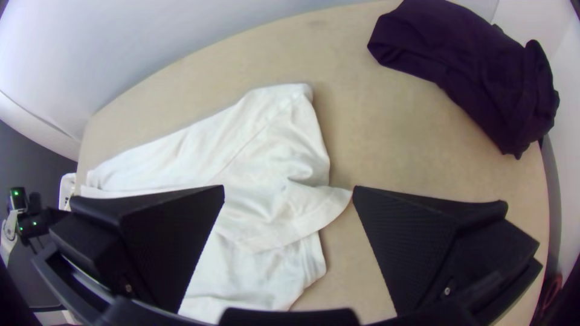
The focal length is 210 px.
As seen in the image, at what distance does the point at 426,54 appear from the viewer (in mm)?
198

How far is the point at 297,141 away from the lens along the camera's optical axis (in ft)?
0.736

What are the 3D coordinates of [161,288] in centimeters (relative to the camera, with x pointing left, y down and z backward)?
(4.5, 5.3, -4.7)

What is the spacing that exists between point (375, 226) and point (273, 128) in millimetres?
180

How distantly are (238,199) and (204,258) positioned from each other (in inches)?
3.75

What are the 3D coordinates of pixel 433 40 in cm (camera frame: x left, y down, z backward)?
(-17.6, -12.1, -18.9)

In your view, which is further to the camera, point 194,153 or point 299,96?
point 194,153

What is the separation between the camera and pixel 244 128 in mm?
263

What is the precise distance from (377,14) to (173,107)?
1.287 ft

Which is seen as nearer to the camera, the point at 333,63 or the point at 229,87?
the point at 333,63

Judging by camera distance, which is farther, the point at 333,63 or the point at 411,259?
the point at 333,63

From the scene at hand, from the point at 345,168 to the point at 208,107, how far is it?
222 millimetres

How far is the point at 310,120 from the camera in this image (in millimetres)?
225

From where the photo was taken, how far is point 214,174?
0.252 meters

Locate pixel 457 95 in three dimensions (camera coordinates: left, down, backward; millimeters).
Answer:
(-196, -51, -181)

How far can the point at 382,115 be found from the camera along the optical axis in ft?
0.726

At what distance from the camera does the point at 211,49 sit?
36.5cm

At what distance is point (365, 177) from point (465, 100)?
0.153 m

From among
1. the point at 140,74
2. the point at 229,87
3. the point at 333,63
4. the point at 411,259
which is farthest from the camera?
the point at 140,74

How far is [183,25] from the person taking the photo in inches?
13.84

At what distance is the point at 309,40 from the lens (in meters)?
0.295

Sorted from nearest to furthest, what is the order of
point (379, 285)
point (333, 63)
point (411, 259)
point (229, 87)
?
1. point (411, 259)
2. point (379, 285)
3. point (333, 63)
4. point (229, 87)

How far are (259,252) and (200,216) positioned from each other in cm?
15.0
